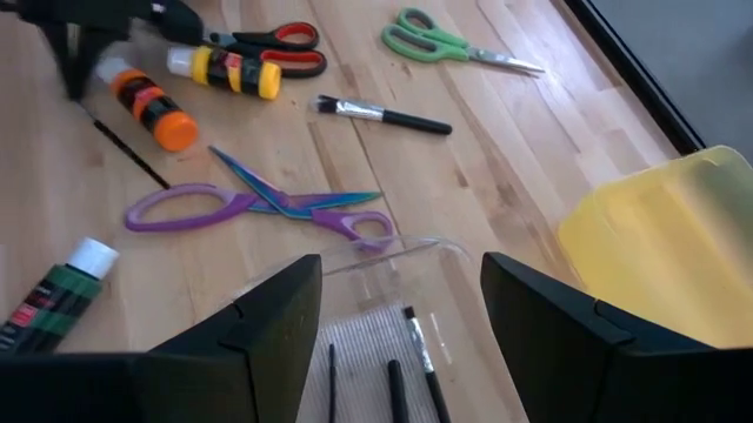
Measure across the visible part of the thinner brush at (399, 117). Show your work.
True size ~ 14.0 cm
Edges: (313, 101), (451, 127)
Apparent size = sqrt((451 - 313)**2 + (127 - 101)**2) = 140 px
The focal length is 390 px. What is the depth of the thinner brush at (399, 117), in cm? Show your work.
Distance = focal length * true size / apparent size = 390 * 14.0 / 140 = 39.0 cm
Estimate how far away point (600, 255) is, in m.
0.32
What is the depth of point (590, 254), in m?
0.33
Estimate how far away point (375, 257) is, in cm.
32.9
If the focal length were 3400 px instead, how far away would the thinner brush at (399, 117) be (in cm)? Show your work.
Distance = focal length * true size / apparent size = 3400 * 14.0 / 140 = 340.0 cm
